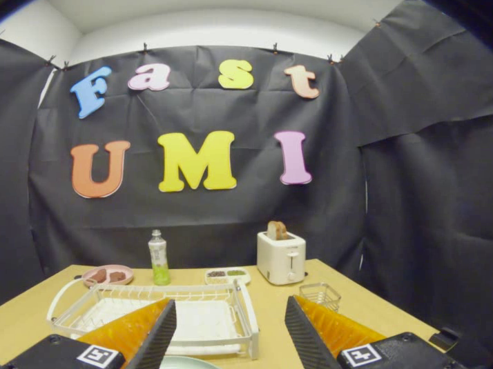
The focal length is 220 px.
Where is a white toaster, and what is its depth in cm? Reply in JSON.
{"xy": [279, 254], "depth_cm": 67.6}
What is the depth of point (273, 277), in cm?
69.3
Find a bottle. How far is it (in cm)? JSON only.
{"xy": [157, 244], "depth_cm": 70.4}
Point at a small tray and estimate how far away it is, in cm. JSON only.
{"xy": [218, 275], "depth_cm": 77.2}
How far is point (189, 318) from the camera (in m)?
0.463
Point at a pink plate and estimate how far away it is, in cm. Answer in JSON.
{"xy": [111, 268], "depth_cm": 77.8}
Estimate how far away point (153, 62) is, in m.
0.875
